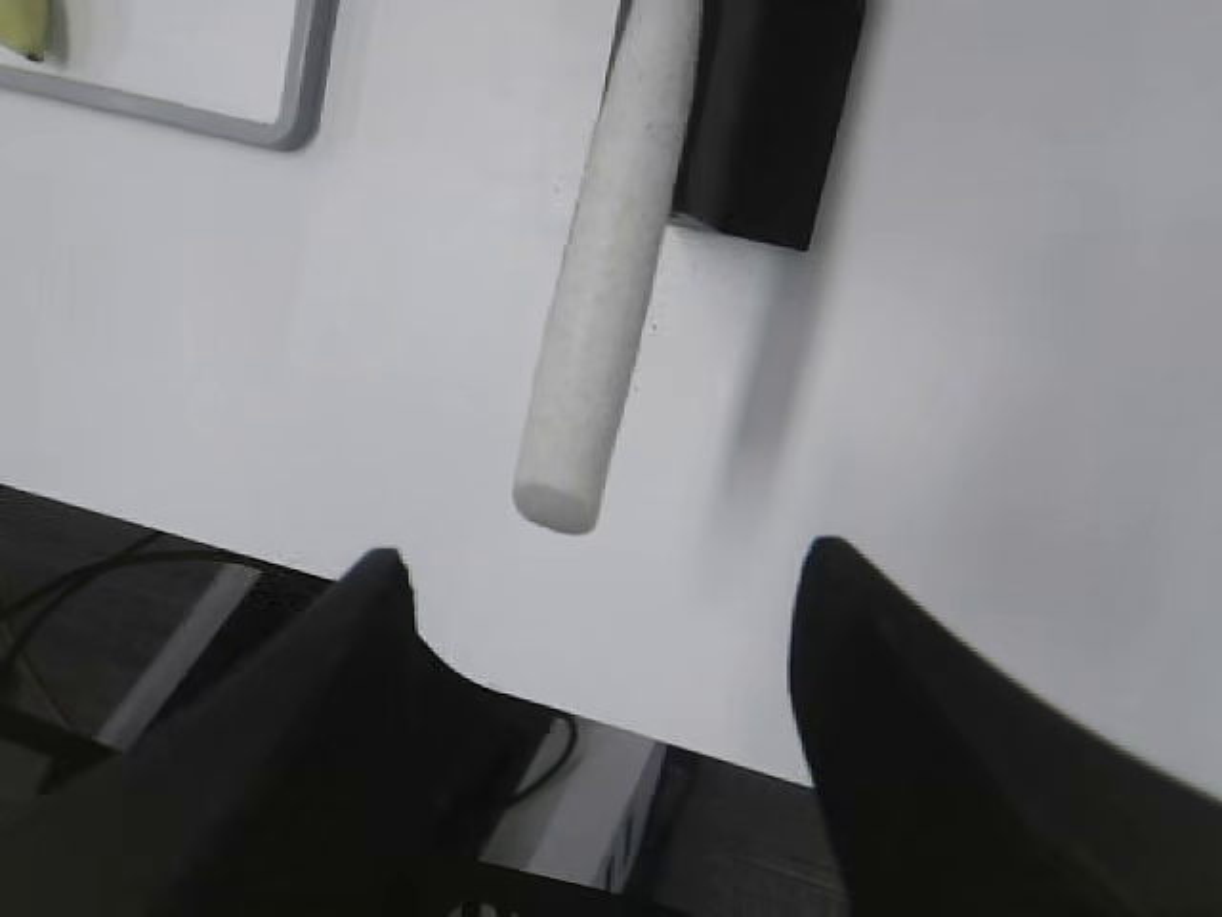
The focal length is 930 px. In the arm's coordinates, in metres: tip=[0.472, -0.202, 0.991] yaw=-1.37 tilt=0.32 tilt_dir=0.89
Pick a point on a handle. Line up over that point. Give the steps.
Handle: at (602, 268)
Spot straight below the gripper: (717, 386)
Gap right in the image ≈ -0.013 m
Gap up in the image ≈ 0.043 m
Image right, in the arm's axes = (cos(yaw), sin(yaw)) = (cos(-1.37), sin(-1.37)) = (0.199, -0.980)
Image up, in the arm's axes = (-sin(yaw), cos(yaw)) = (0.980, 0.199)
Move = gap right * image right + gap up * image up = -0.013 * (0.199, -0.980) + 0.043 * (0.980, 0.199) = (0.040, 0.021) m
New position = tip + move = (0.472, -0.202) + (0.040, 0.021) = (0.512, -0.181) m
Distance to move = sqrt(0.040^2 + 0.021^2) = 0.045 m
Lined up before moving (within 0.02 m)? 0.045 >= 0.02, so no
